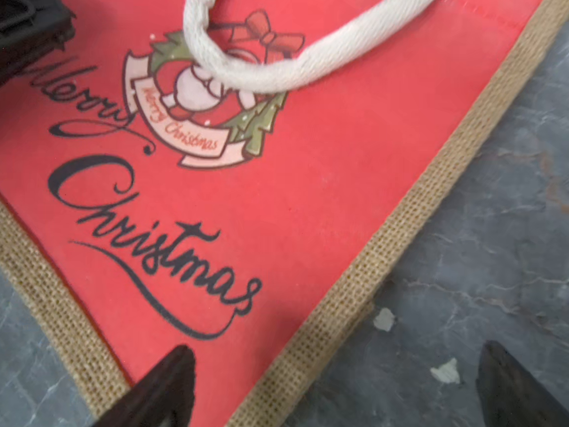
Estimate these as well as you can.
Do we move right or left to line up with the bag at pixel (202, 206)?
left
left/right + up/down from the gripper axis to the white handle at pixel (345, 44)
0.2 in right; 2.7 in up
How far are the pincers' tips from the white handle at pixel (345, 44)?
5.2 in
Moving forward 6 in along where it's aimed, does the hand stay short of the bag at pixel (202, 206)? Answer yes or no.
no
